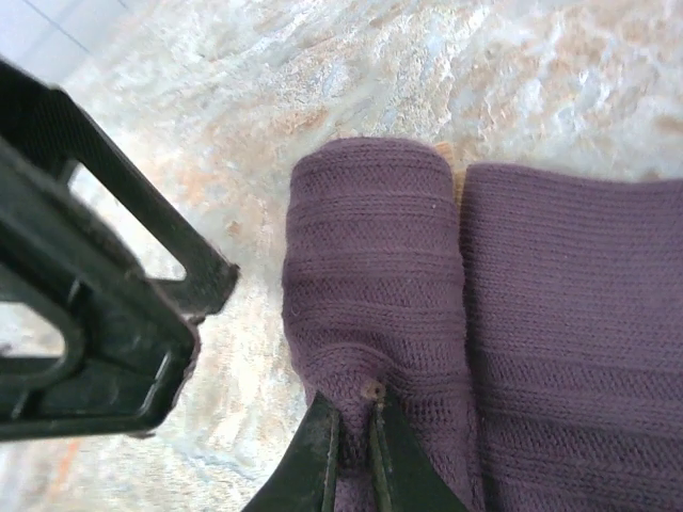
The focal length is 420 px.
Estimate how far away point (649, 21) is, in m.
0.128
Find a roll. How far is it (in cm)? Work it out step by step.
Pixel: (368, 267)
Edges: (286, 336), (466, 320)
Apparent span = √((466 - 286)² + (336 - 320)²) = 181 px
Actual span ≈ 4.2 cm
Depth = focal length · actual span / apparent span = 420 · 4.2 / 181 = 9.7 cm
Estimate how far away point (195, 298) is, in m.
0.129
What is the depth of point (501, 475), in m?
0.090
